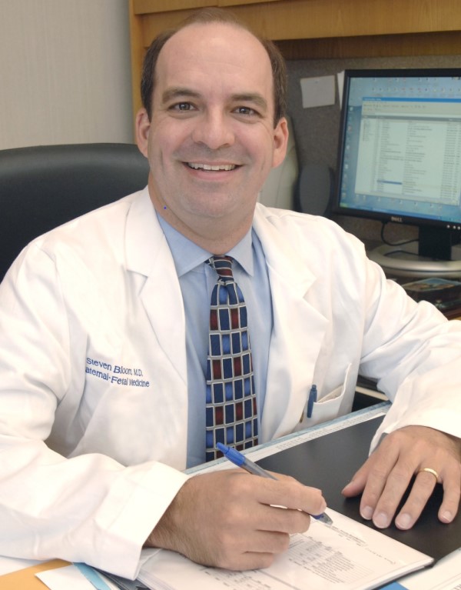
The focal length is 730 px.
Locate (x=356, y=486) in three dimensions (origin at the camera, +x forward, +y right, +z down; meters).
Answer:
(0.83, 0.14, 0.22)

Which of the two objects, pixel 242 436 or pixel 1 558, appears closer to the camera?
pixel 1 558

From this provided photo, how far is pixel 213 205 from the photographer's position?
3.47 feet

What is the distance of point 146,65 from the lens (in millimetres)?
1183

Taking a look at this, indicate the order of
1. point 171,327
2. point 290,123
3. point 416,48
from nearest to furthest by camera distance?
point 171,327 → point 416,48 → point 290,123

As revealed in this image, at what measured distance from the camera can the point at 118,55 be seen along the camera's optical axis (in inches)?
87.0

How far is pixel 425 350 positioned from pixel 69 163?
64 cm

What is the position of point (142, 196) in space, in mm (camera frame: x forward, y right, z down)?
(1112, -134, -149)

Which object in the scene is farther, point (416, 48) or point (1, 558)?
point (416, 48)

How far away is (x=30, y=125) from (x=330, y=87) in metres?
0.85

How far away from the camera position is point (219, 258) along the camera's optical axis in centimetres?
108

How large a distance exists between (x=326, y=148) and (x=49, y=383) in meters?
1.32

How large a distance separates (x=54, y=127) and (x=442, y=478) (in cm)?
164

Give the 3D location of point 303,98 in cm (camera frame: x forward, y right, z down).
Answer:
(202, 20, -54)

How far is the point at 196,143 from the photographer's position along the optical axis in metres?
1.07

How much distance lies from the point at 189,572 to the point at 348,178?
1.29 meters

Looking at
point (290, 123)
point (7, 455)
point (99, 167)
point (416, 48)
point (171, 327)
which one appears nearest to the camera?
point (7, 455)

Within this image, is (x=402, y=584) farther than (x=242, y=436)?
No

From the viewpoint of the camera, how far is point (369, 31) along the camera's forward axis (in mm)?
1541

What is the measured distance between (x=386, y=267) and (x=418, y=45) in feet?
1.77

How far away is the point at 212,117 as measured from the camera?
3.43ft

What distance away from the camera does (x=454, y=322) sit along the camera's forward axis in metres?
1.19

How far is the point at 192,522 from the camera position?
70 centimetres
